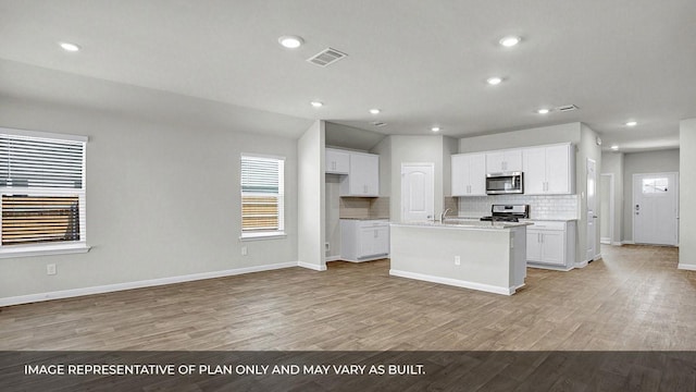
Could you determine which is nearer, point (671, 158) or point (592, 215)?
point (592, 215)

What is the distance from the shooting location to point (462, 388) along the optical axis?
245 cm

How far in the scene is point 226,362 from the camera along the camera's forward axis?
286cm

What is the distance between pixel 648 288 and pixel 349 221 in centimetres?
483

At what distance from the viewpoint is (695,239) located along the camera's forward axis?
21.2ft

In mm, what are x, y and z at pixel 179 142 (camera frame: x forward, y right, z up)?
(5703, -2536, 813)

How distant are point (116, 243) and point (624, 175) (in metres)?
12.5

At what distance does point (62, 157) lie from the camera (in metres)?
4.80

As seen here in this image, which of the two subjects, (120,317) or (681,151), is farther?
(681,151)

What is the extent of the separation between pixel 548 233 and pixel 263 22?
235 inches

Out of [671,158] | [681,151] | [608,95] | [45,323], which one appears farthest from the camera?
[671,158]

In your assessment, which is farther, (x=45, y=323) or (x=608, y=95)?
(x=608, y=95)

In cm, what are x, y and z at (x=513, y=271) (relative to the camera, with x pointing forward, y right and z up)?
(496, 218, -99)

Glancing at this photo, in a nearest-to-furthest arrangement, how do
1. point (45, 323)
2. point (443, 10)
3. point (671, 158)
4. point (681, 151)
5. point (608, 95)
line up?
1. point (443, 10)
2. point (45, 323)
3. point (608, 95)
4. point (681, 151)
5. point (671, 158)

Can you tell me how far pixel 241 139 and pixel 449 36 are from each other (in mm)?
4142

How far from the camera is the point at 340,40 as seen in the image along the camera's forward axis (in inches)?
132

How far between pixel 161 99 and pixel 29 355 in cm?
320

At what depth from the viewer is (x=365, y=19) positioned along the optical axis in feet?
9.69

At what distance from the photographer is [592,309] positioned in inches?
165

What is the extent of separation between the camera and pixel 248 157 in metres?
6.52

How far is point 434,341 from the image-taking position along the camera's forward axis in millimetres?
3250

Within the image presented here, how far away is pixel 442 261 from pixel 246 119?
3.71 m

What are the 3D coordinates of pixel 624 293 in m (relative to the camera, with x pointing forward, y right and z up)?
(4.91, 3.60, -1.27)
